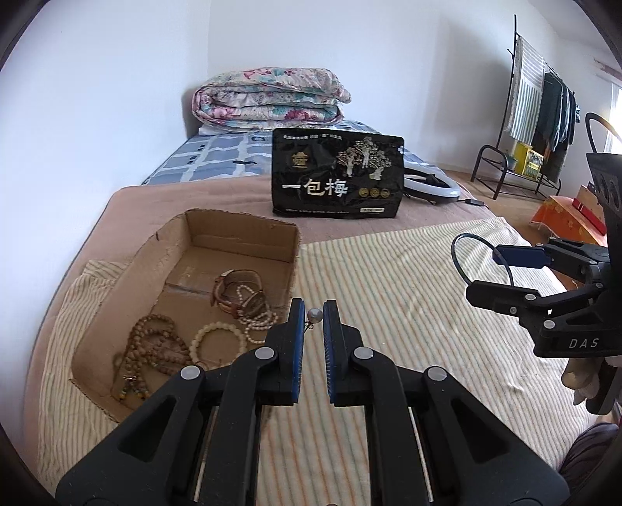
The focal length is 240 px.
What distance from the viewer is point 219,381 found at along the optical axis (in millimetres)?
65

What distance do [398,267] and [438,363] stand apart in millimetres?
153

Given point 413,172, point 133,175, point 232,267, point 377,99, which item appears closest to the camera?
point 232,267

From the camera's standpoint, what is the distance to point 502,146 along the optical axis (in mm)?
1477

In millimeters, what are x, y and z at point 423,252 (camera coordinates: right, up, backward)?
(180, -11, -357)

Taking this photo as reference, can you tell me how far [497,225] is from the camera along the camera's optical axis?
1.504ft

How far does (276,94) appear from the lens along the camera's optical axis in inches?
36.76

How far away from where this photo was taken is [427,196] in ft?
1.62

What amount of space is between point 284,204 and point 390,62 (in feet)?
5.22

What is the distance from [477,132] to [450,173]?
0.55m

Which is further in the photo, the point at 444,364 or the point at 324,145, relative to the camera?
the point at 324,145

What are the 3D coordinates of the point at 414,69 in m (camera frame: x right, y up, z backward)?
(0.760, 1.295, -1.288)

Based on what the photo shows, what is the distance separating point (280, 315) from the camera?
24.3 cm

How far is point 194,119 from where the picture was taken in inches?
40.01

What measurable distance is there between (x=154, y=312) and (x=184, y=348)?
0.07 metres

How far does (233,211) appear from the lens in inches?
16.77

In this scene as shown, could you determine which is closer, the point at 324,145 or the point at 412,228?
the point at 324,145

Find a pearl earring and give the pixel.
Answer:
(314,316)
